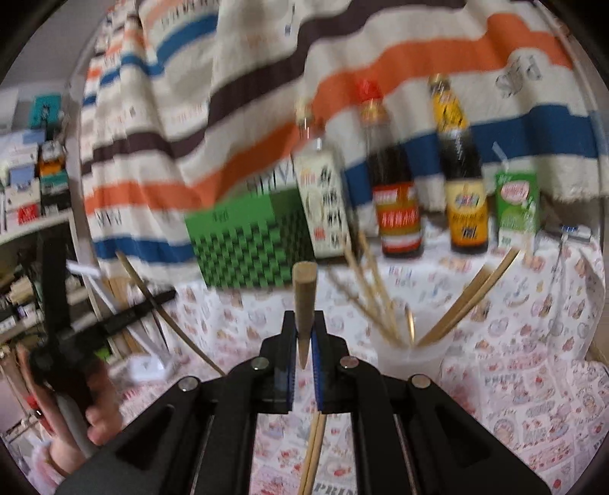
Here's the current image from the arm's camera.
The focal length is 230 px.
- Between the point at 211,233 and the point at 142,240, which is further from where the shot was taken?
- the point at 142,240
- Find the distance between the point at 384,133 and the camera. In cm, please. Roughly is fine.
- 27 cm
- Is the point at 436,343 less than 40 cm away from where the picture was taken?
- yes
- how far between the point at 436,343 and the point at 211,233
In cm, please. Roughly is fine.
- 33 cm
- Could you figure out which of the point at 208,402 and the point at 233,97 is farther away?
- the point at 233,97
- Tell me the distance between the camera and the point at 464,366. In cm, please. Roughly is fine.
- 25 cm
